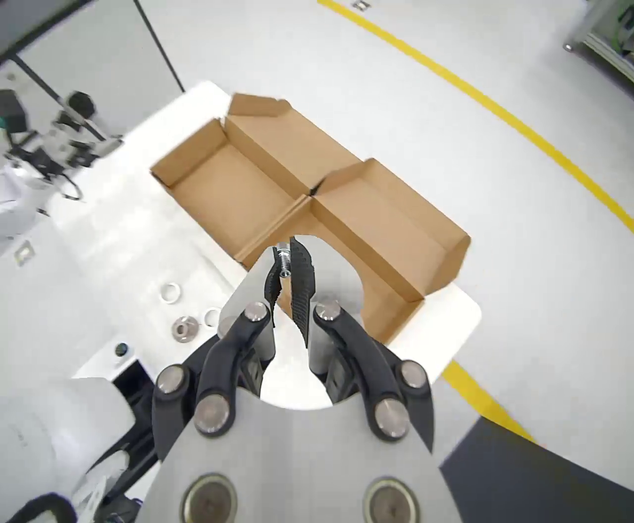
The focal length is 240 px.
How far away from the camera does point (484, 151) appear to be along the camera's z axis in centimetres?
139.3

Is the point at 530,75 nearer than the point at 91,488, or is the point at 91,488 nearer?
the point at 91,488

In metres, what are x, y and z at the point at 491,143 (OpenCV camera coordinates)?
(1.185, -0.690, 1.403)

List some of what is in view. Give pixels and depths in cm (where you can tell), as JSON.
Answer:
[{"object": "small screw", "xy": [284, 262]}, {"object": "metal flanged nut", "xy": [184, 328], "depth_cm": 49.6}]

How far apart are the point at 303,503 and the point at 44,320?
1.889 m

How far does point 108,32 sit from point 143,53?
118 millimetres

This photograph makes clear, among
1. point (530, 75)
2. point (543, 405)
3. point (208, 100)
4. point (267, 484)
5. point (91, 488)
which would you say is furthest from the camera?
point (530, 75)

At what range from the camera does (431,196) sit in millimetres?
1342

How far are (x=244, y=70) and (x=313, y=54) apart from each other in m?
0.510

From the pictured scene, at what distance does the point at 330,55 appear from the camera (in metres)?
1.633

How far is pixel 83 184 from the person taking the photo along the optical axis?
0.626 metres

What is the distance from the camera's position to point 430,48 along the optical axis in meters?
1.620

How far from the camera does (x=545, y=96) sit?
4.849 feet

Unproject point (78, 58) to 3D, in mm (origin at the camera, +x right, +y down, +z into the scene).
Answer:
(-645, -565, 623)

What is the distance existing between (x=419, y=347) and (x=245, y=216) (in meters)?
0.490

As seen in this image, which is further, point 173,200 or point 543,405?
point 543,405

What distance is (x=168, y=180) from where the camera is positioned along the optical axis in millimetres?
589

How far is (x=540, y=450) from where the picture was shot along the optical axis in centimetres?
69.9
